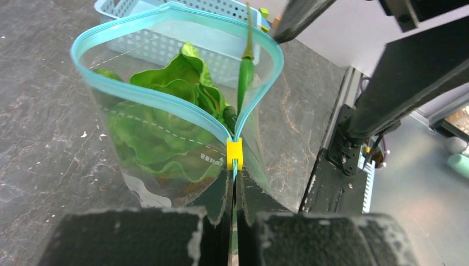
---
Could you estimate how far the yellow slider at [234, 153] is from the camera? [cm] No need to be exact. 12 centimeters
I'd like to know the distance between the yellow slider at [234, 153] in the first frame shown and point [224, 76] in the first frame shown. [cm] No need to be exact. 38 centimeters
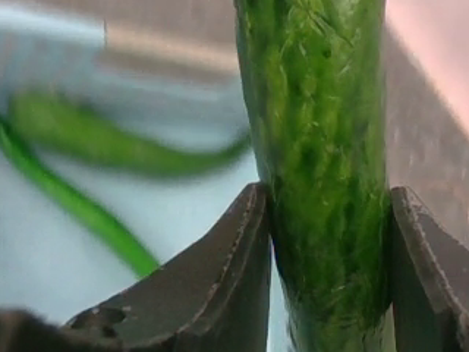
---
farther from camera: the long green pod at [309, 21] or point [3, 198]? point [3, 198]
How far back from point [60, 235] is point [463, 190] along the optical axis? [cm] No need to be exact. 18 centimeters
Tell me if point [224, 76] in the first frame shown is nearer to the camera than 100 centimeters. yes
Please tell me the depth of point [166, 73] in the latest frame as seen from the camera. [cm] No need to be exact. 36 centimeters
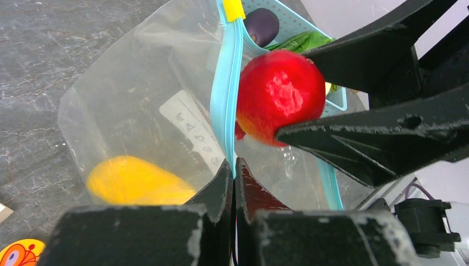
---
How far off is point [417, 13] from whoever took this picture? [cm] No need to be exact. 15 centimeters
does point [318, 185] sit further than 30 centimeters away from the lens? yes
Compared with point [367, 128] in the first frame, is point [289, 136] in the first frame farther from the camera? yes
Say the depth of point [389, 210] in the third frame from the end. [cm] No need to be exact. 48 centimeters
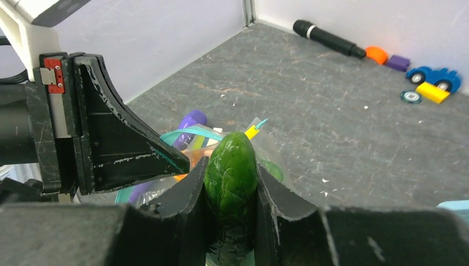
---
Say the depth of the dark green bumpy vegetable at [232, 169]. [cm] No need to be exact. 9 centimeters
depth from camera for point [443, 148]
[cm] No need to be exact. 42 centimeters
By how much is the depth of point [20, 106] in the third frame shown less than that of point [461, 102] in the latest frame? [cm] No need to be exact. 19 centimeters
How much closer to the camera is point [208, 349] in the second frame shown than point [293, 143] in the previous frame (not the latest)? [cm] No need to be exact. 10 centimeters
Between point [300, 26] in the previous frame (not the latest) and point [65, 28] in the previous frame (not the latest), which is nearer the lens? point [65, 28] in the previous frame (not the latest)
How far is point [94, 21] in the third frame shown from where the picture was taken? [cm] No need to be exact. 38 centimeters
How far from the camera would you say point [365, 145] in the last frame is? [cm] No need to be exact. 45 centimeters
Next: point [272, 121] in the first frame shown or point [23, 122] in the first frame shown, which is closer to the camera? point [23, 122] in the first frame shown
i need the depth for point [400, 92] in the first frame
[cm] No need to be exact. 12 centimeters
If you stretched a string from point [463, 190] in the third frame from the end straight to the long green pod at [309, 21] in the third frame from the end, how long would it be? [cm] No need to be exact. 49 centimeters
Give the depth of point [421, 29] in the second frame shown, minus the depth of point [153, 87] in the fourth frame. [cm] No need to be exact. -9 centimeters
